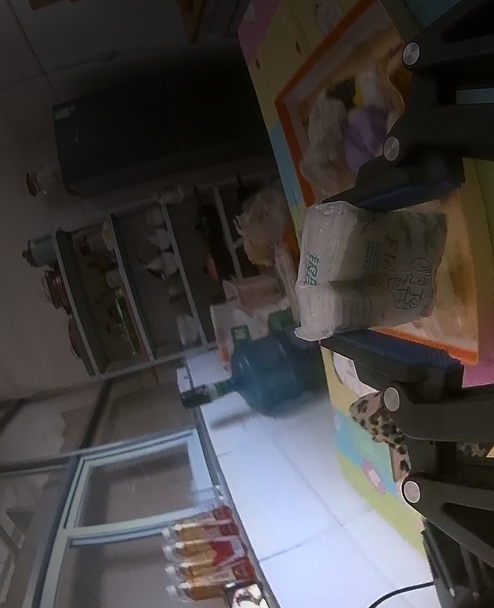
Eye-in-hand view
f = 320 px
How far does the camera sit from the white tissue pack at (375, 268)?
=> roughly 0.11 m
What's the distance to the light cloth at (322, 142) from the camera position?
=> roughly 0.24 m
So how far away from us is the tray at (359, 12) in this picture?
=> roughly 0.17 m
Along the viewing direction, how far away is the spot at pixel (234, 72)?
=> roughly 1.67 m
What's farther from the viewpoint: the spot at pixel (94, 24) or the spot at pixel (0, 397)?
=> the spot at pixel (0, 397)
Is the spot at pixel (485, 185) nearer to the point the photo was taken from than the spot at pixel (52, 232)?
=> yes
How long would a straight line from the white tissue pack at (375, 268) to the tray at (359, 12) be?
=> roughly 0.23 m
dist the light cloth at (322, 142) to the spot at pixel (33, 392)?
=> roughly 2.74 m
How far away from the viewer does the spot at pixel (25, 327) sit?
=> roughly 2.05 m
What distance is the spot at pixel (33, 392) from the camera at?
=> roughly 2.12 m
